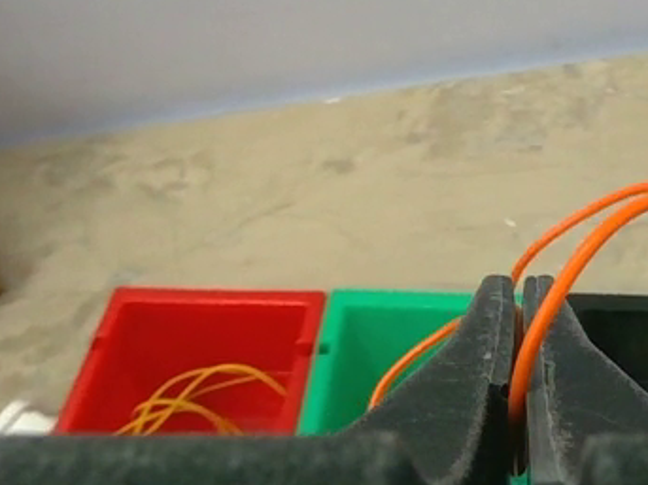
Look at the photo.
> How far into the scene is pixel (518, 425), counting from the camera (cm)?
8.5 centimetres
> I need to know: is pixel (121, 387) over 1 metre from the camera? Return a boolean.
false
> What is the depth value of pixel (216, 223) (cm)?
59.8 centimetres
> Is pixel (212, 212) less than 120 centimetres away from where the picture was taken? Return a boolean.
true
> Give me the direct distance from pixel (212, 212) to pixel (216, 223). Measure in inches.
0.5 inches
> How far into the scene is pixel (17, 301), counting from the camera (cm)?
60.4 centimetres
